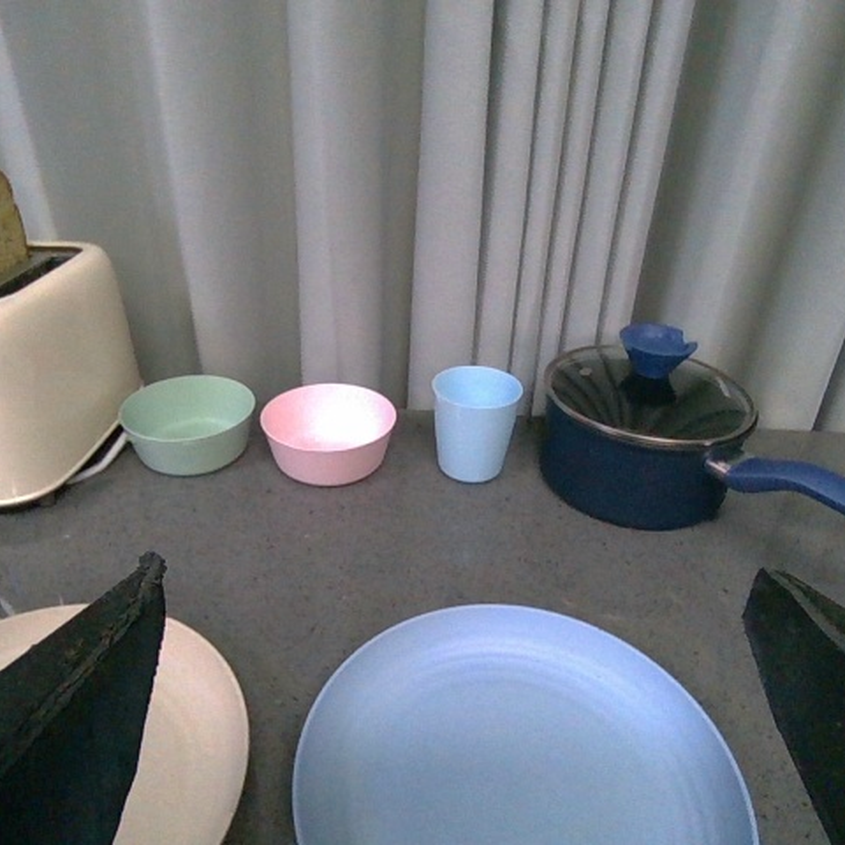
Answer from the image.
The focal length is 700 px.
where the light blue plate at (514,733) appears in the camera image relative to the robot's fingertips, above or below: below
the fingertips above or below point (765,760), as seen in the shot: above
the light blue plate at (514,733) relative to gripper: 5.9cm to the right, then 27.0cm down, then 17.7cm forward
